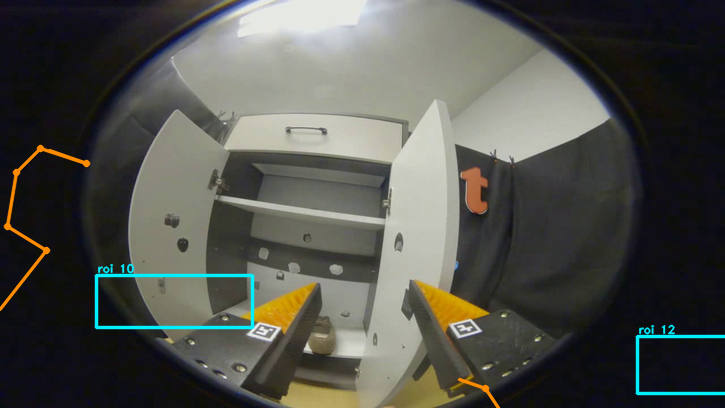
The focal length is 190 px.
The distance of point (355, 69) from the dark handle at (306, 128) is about 81.2 inches.
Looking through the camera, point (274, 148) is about 16.9 inches away.
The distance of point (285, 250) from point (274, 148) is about 17.0 inches.
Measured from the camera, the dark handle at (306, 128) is 17.6 inches away.
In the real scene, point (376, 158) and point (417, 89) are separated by 92.9 inches, point to point.
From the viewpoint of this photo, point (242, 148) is 16.6 inches away.
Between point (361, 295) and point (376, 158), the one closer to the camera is point (376, 158).
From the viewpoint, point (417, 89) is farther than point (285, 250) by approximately 50.3 inches.
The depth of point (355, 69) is 64.6 inches.
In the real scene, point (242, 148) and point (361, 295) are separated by 27.7 inches, point to point.
